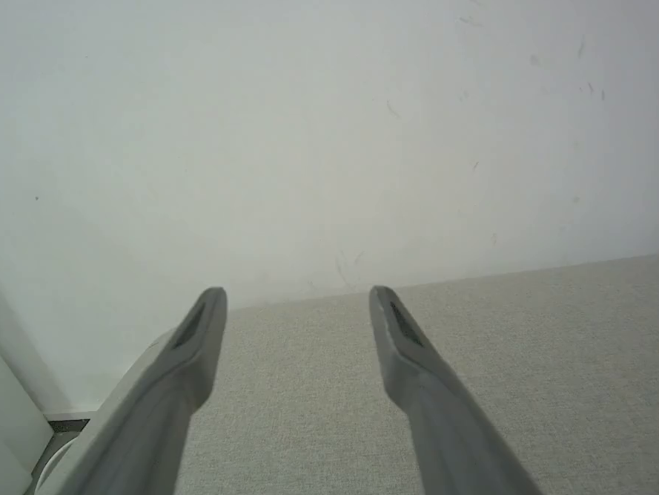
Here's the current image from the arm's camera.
Is it the case that point (572, 488) is closer to the camera than point (84, 118)? Format: JSON
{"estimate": true}

Is it the case that point (316, 418) is closer to the camera than point (290, 174)? Format: JSON
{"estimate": true}

Is it the case that point (88, 194) is closer to the camera than point (320, 67)? Format: JSON
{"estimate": false}

How far from point (84, 118) is point (572, 488) in centimetres? Format: JSON
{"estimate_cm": 71.6}

Estimate how far from the lens point (322, 16) is. Give it in centimetres. Format: JSON
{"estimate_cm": 49.1}

